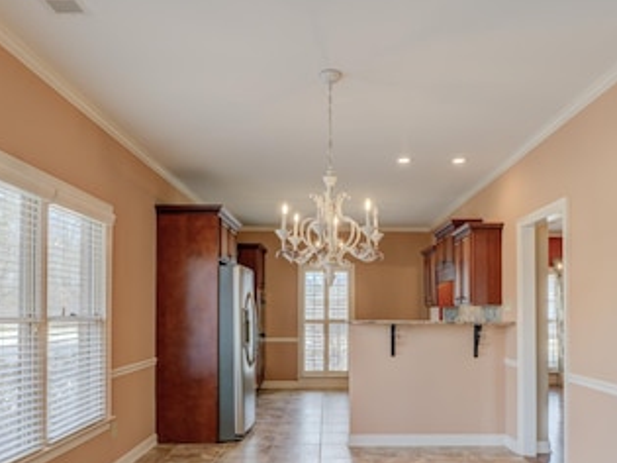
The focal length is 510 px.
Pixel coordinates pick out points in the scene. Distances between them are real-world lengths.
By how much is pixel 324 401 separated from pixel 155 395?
3.12m

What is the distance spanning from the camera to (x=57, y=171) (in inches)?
137

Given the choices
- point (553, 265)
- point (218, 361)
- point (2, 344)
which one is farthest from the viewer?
point (553, 265)

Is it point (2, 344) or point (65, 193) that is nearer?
point (2, 344)

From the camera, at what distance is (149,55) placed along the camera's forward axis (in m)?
3.16

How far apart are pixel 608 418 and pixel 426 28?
101 inches

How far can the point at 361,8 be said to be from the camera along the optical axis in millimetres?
2615

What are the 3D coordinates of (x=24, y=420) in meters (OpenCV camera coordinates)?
(-1.61, 1.09, 2.89)

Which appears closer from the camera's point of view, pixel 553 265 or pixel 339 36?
pixel 339 36

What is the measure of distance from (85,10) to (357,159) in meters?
2.92

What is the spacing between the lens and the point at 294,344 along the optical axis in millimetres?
8853

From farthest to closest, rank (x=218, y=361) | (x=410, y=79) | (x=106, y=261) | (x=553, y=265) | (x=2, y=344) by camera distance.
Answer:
(x=553, y=265) → (x=218, y=361) → (x=106, y=261) → (x=410, y=79) → (x=2, y=344)

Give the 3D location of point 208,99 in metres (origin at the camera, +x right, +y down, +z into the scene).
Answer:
(-0.67, -0.88, 3.75)

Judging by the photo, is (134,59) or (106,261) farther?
(106,261)

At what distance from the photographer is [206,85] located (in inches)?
139

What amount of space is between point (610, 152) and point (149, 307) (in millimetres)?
4106

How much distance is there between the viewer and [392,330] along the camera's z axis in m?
5.02

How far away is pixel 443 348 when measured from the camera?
5.01 meters

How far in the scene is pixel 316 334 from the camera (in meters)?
8.92

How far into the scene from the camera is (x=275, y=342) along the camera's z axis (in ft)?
29.0

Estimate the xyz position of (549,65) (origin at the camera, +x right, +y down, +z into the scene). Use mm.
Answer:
(1445, -960, 3141)

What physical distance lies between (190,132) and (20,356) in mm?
2246

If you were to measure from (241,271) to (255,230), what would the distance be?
3724 millimetres
